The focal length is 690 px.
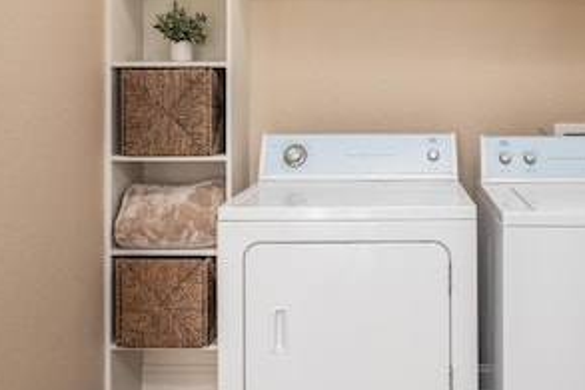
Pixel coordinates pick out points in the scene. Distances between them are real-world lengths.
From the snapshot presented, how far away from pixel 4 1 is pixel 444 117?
4.92ft

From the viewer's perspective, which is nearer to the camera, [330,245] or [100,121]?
[330,245]

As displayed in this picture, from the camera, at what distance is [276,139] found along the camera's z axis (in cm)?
250

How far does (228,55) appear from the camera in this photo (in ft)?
7.95

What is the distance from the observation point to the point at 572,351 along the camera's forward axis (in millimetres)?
1684

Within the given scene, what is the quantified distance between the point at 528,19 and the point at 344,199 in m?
1.13

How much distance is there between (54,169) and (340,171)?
902 millimetres

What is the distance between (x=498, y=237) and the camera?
5.91ft

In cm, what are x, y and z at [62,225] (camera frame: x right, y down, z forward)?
(-67, 9, 219)

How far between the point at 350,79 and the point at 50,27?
1.06 m

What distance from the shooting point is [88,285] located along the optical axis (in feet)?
7.78

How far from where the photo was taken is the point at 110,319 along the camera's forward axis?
2513 millimetres

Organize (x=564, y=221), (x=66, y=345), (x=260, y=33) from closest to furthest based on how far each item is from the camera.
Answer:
1. (x=564, y=221)
2. (x=66, y=345)
3. (x=260, y=33)

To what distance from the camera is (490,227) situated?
77.2 inches

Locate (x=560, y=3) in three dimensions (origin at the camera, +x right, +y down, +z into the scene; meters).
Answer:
(1.02, -0.74, 2.48)

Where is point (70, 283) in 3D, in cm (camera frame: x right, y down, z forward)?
(-66, 26, 224)

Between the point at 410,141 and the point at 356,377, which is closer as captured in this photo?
the point at 356,377

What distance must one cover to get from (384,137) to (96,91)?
98cm

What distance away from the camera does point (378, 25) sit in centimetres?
260

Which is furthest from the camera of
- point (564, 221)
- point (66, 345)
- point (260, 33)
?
point (260, 33)

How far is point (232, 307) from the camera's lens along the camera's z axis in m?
1.87

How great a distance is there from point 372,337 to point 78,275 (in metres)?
1.00

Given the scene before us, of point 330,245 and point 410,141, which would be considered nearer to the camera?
point 330,245
